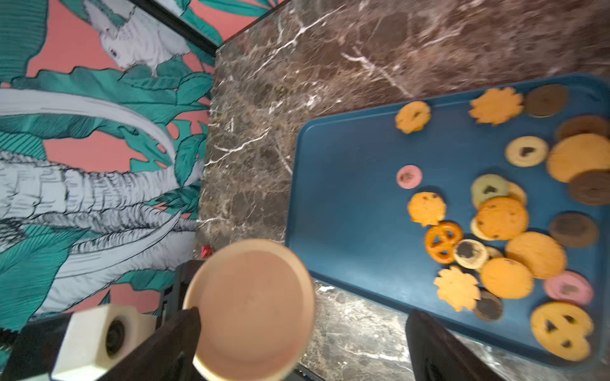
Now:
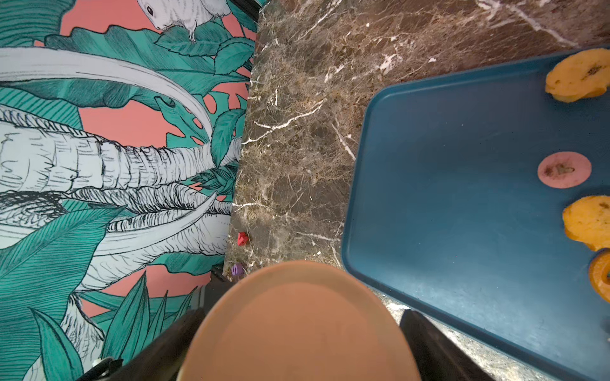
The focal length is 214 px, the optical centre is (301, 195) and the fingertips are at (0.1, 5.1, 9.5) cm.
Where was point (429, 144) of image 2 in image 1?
[339, 162]
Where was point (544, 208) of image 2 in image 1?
[400, 203]
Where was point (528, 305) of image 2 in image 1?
[396, 270]
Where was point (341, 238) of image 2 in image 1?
[285, 239]
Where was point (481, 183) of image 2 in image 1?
[368, 189]
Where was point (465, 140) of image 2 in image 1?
[359, 159]
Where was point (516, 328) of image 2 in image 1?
[393, 288]
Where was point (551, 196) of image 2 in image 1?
[404, 194]
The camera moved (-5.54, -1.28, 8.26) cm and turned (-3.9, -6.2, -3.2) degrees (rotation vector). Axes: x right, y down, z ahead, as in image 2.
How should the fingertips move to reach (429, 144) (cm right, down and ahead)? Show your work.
Same point in image 1: (339, 162)
Lens distortion: small
Corrected for the turn = (339, 162) rotated by (3.9, 6.2, 3.2) degrees = (366, 149)
Shift in x = 366 - 429 = -63 px
Pixels from centre = 366 - 301 = 65 px
Depth = (focal length * move right - pixels from centre * move ahead) / shift = (214 * (-5.54) - 65 * 8.26) / (-63) = (-1185.56 - 536.9) / (-63) = -1722.46 / (-63) = 27.3 cm
Right of the camera ≈ 16.4 cm
Down from the camera ≈ -6.2 cm
Offset = (right, down, depth) - fingertips = (16.4, -6.2, 27.3) - (0.1, 5.1, 9.5) = (16.3, -11.3, 17.8) cm
Would closing now pinch that exact spot? no
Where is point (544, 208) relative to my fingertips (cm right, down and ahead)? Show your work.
Same point in image 1: (400, 203)
Lens distortion: small
Corrected for the turn = (400, 203) rotated by (3.9, 6.2, 3.2) degrees = (429, 195)
Shift in x = 429 - 544 = -115 px
Pixels from centre = 429 - 301 = 128 px
Depth = (focal length * move right - pixels from centre * move ahead) / shift = (214 * (-5.54) - 128 * 8.26) / (-115) = (-1185.56 - 1057.28) / (-115) = -2242.84 / (-115) = 19.5 cm
Right of the camera ≈ 22.2 cm
Down from the camera ≈ 1.0 cm
Offset = (right, down, depth) - fingertips = (22.2, 1.0, 19.5) - (0.1, 5.1, 9.5) = (22.1, -4.1, 10.0) cm
Would closing now pinch that exact spot? no
